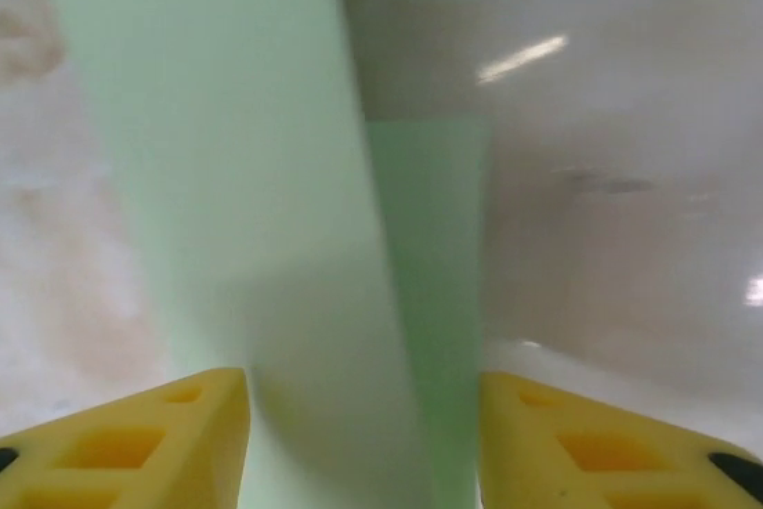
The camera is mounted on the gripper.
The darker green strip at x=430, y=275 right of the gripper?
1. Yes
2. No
1
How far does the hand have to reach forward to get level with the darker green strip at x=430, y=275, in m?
0.017 meters
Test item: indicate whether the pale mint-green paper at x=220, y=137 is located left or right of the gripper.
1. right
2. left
2
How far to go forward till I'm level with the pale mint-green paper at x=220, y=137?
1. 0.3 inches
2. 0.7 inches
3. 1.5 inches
2
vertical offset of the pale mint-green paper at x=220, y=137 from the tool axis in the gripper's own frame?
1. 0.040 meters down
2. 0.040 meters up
2
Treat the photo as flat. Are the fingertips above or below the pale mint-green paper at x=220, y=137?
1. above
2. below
2
